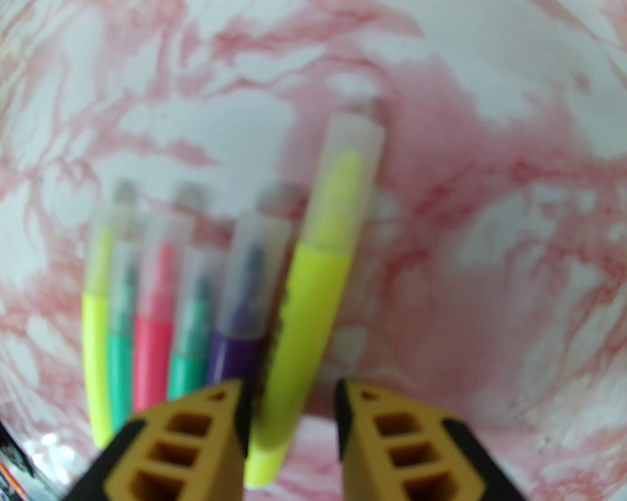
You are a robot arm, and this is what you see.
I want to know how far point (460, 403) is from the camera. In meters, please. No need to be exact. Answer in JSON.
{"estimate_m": 0.09}

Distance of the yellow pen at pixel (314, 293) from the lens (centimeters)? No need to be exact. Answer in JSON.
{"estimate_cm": 8}

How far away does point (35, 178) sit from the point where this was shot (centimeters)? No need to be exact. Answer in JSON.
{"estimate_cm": 14}

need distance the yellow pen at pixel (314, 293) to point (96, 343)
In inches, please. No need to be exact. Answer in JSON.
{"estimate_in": 4}

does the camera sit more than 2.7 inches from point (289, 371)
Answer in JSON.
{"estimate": true}

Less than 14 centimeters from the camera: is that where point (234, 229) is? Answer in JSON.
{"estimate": true}

